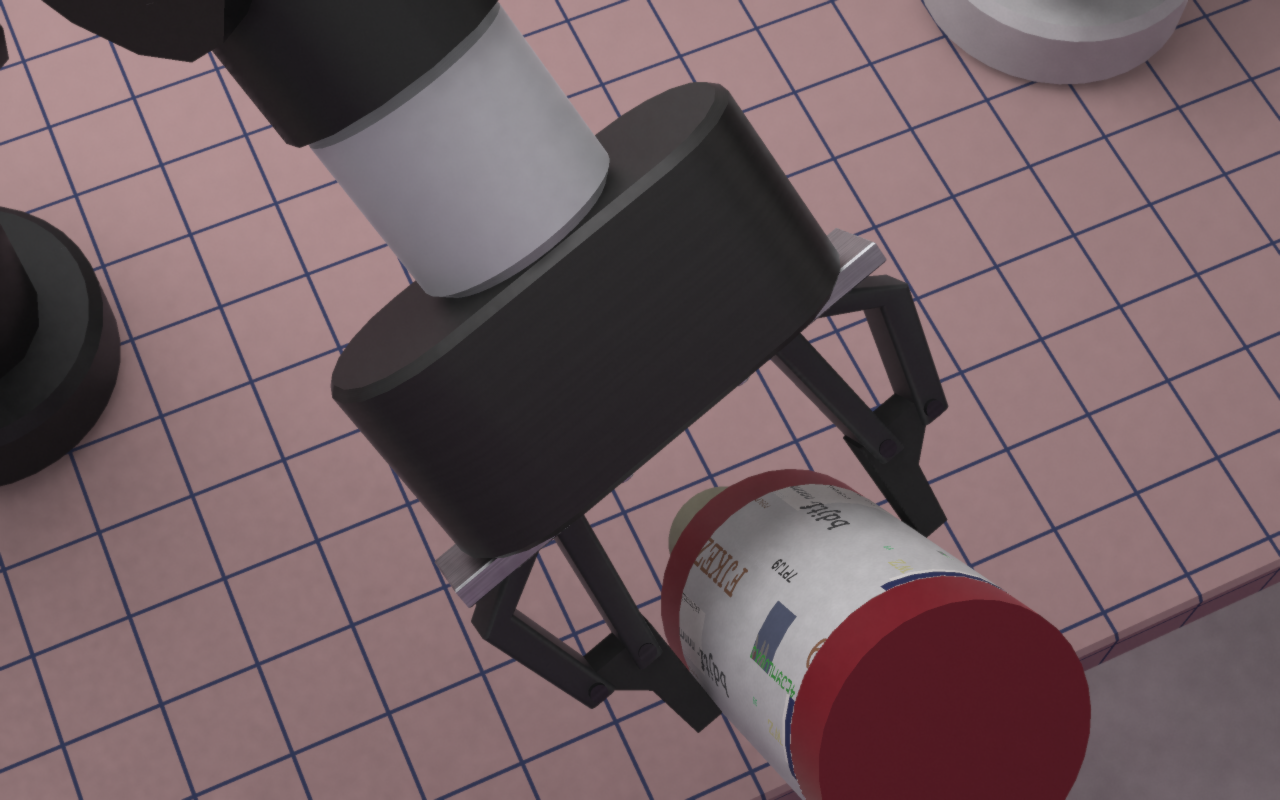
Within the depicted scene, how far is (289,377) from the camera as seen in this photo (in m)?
0.682

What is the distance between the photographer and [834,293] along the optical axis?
44.3 cm

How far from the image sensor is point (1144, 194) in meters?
0.724

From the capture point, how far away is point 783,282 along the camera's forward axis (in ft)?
1.387

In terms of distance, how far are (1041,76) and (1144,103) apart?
1.67 inches

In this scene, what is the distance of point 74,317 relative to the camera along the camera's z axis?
0.651 metres

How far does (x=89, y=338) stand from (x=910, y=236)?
298mm

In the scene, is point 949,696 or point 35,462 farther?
point 35,462

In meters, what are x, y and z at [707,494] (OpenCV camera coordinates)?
(0.019, 0.026, 0.534)

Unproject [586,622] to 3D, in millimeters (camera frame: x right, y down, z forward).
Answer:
(-18, 75, 644)

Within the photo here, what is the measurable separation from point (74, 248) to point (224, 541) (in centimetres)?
11.6

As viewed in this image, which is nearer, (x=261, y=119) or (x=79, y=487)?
(x=79, y=487)

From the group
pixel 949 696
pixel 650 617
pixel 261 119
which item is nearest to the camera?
pixel 949 696

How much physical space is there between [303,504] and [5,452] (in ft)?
0.328

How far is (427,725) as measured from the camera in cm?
62.7

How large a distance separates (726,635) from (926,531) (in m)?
0.060

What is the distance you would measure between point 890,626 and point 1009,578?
0.265m

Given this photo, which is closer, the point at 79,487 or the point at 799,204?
the point at 799,204

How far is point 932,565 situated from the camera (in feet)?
1.391

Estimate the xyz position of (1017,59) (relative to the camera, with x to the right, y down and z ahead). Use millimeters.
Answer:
(145, -131, 733)

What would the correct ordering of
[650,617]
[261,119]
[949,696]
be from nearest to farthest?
[949,696] < [650,617] < [261,119]

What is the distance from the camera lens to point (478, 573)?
43.2cm

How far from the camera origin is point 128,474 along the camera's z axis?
2.178 ft
